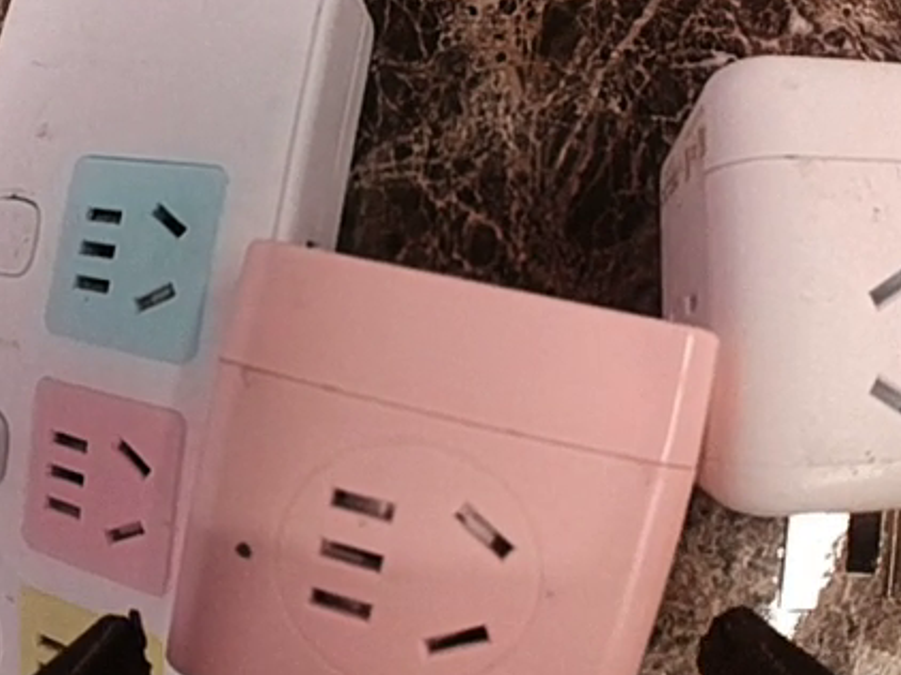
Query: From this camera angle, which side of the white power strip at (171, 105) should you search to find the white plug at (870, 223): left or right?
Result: Right
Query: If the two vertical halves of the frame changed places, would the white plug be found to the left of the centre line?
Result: Yes
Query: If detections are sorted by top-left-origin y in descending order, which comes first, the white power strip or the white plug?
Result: The white plug
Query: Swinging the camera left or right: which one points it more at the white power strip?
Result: Left
